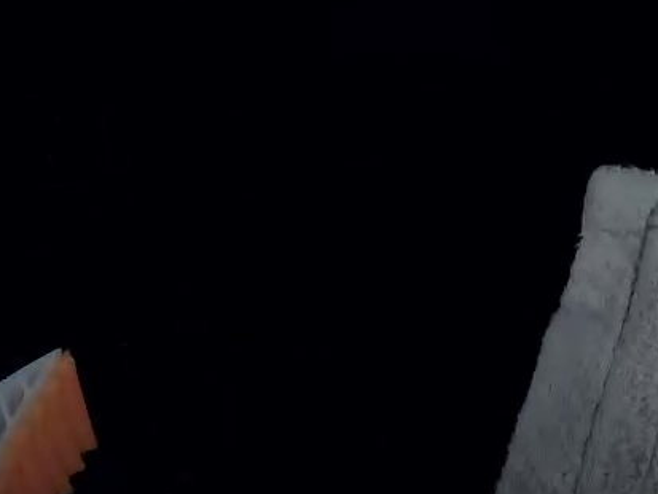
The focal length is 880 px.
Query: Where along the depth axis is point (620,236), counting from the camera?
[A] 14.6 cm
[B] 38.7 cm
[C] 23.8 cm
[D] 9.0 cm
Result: A
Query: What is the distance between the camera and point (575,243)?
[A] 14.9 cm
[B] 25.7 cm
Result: A
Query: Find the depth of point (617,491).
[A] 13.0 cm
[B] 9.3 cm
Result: A
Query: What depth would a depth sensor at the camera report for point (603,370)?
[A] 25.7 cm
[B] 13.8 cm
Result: B
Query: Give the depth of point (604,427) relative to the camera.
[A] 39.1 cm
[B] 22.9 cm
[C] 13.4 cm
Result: C
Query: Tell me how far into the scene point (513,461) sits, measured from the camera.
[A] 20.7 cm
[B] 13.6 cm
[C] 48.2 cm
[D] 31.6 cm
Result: B
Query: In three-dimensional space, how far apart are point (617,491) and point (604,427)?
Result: 1.1 cm.
